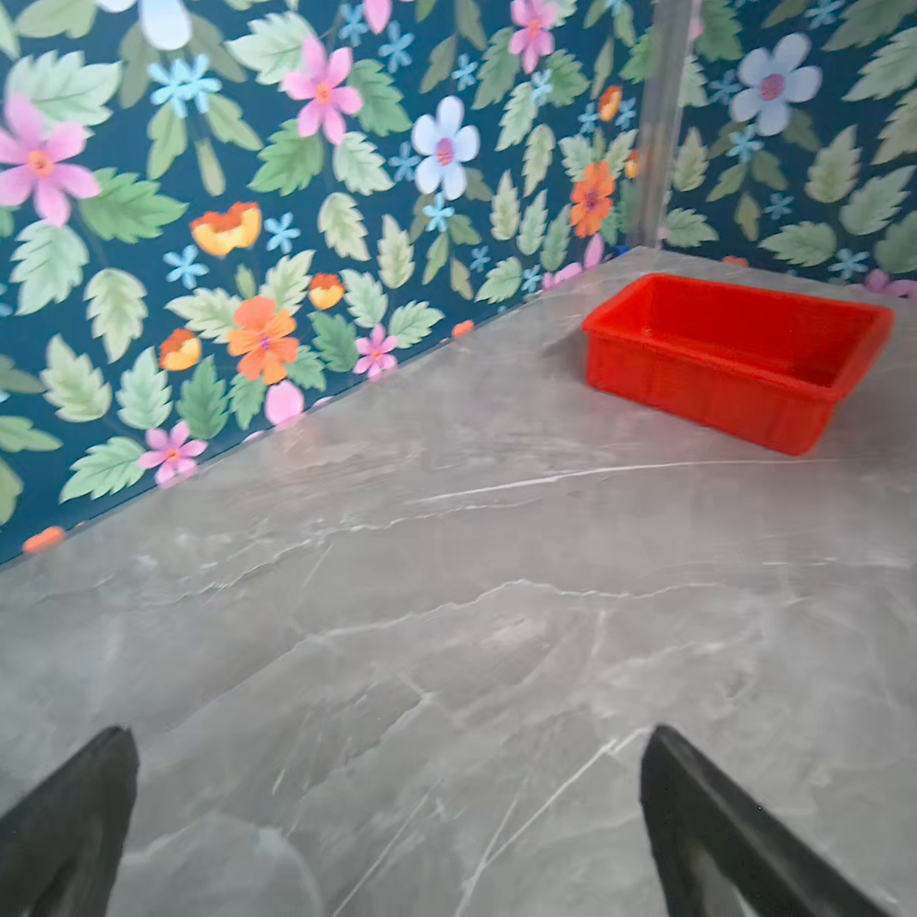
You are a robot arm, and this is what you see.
side-to-side offset of the bin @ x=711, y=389 from fingertips
(in centimeters) Leave out the unit. Positive means left.
Answer: -24.5
In the direction the gripper is pointing, how far off is the bin, in centimeters? Leave out the unit.
Answer: 32.5
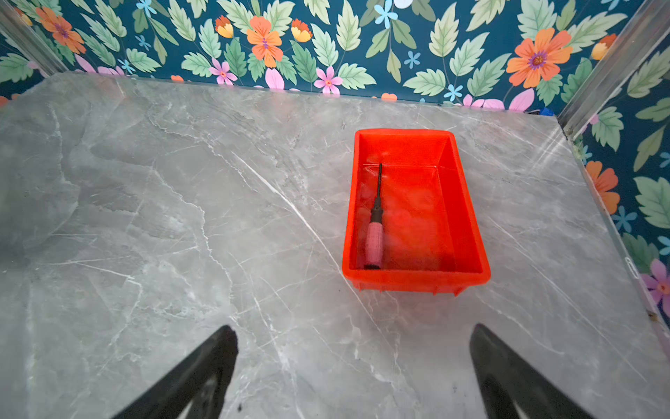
side-to-side offset of the screwdriver @ x=375, y=232 from fingertips
(in centimeters) Leave out the unit. Count left as positive.
Answer: -4.1
In the direction the gripper is pointing, how far off is the screwdriver @ x=375, y=232, in centimeters? Leave out the unit.
Answer: 17.0
